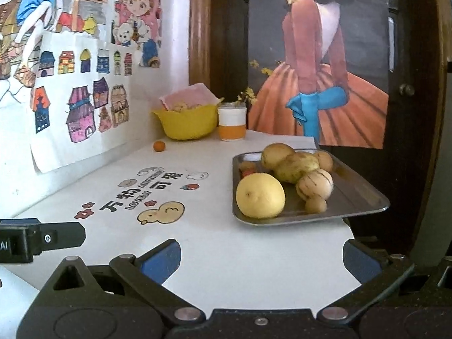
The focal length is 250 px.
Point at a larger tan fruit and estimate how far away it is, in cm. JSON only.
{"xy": [259, 194], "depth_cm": 26.7}
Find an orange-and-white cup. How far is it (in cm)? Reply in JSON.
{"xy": [231, 114], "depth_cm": 67.0}
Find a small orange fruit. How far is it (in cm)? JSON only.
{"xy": [159, 146], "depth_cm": 60.2}
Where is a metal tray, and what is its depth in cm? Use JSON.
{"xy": [354, 197], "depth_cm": 34.5}
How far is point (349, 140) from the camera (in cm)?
101.4
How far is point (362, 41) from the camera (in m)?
0.850
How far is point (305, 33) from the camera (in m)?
0.869
